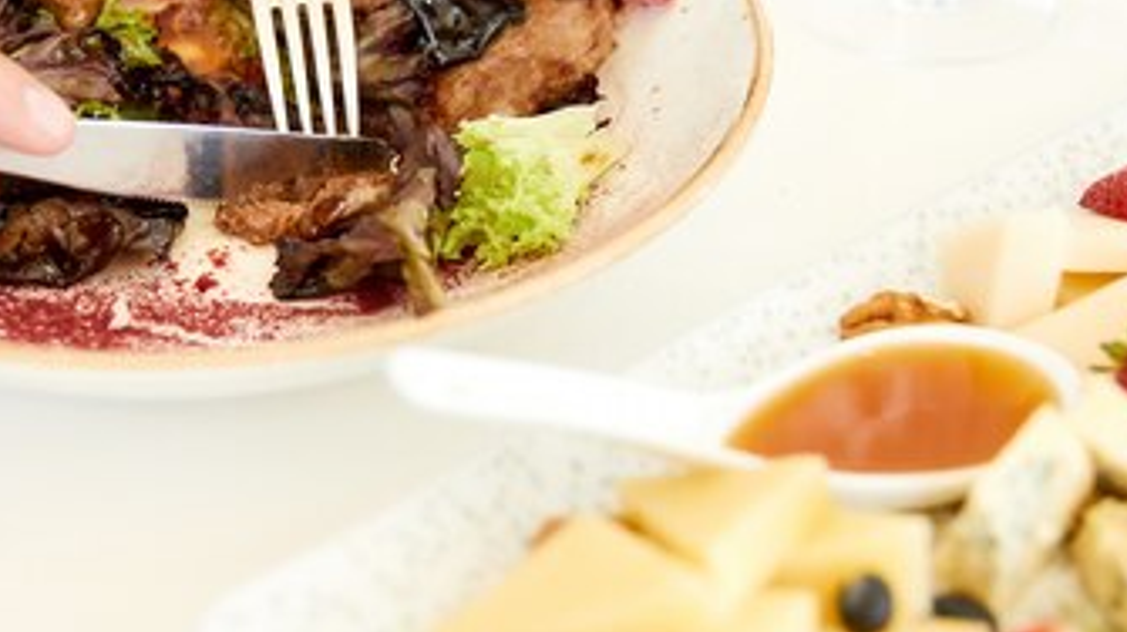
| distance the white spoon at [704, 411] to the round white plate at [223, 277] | 0.146 m |
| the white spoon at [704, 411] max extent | 0.138 m |
